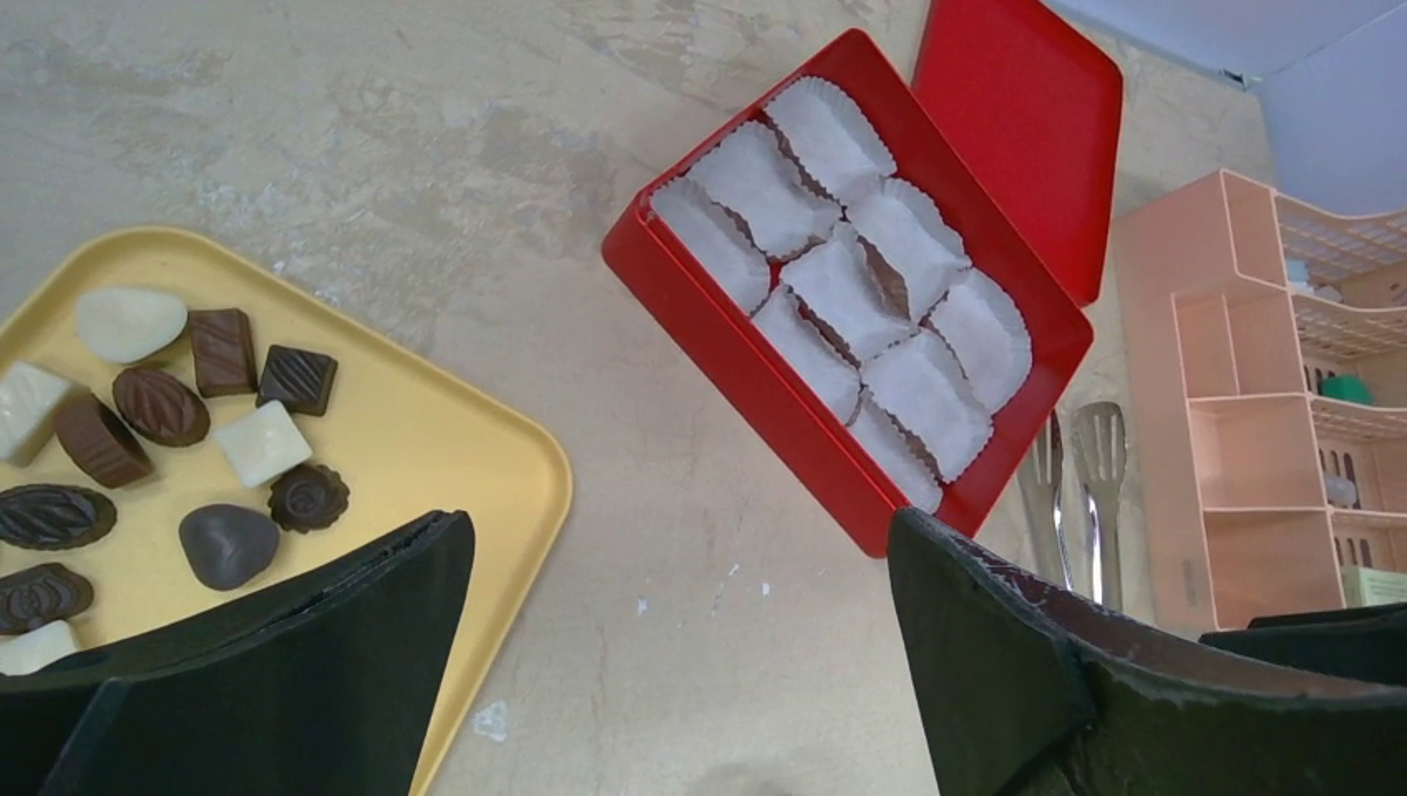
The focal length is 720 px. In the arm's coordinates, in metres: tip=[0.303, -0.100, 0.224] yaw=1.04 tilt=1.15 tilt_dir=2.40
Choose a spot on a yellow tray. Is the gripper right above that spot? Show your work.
Yellow tray: pixel (427, 446)
Going straight down, the gripper lands at: (506, 566)
Gap right in the image ≈ -0.040 m
Gap up in the image ≈ 0.053 m
Image right, in the arm's axes = (cos(yaw), sin(yaw)) = (cos(1.04), sin(1.04)) = (0.506, 0.862)
Image up, in the arm's axes = (-sin(yaw), cos(yaw)) = (-0.862, 0.506)
Move = gap right * image right + gap up * image up = -0.040 * (0.506, 0.862) + 0.053 * (-0.862, 0.506) = (-0.066, -0.008) m
New position = tip + move = (0.303, -0.100) + (-0.066, -0.008) = (0.237, -0.108) m
Distance to move = sqrt((-0.066)^2 + (-0.008)^2) = 0.066 m
Lined up (within 0.02 m)? 0.066 >= 0.02, so no
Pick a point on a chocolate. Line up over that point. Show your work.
Chocolate: pixel (55, 518)
Going straight down, the gripper lands at: (506, 566)
Gap right in the image ≈ -0.164 m
Gap up in the image ≈ 0.012 m
Image right, in the arm's axes = (cos(yaw), sin(yaw)) = (cos(1.04), sin(1.04)) = (0.506, 0.862)
Image up, in the arm's axes = (-sin(yaw), cos(yaw)) = (-0.862, 0.506)
Move = gap right * image right + gap up * image up = -0.164 * (0.506, 0.862) + 0.012 * (-0.862, 0.506) = (-0.093, -0.135) m
New position = tip + move = (0.303, -0.100) + (-0.093, -0.135) = (0.210, -0.235) m
Distance to move = sqrt((-0.093)^2 + (-0.135)^2) = 0.164 m
Lined up already (within 0.02 m)? 0.164 >= 0.02, so no
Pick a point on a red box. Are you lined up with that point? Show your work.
Red box: pixel (715, 332)
Going straight down, the gripper lands at: (506, 566)
Gap right in the image ≈ 0.087 m
Gap up in the image ≈ 0.116 m
Image right, in the arm's axes = (cos(yaw), sin(yaw)) = (cos(1.04), sin(1.04)) = (0.506, 0.862)
Image up, in the arm's axes = (-sin(yaw), cos(yaw)) = (-0.862, 0.506)
Move = gap right * image right + gap up * image up = 0.087 * (0.506, 0.862) + 0.116 * (-0.862, 0.506) = (-0.056, 0.134) m
New position = tip + move = (0.303, -0.100) + (-0.056, 0.134) = (0.247, 0.034) m
Distance to move = sqrt((-0.056)^2 + 0.134^2) = 0.145 m
Lined up (within 0.02 m)? 0.145 >= 0.02, so no
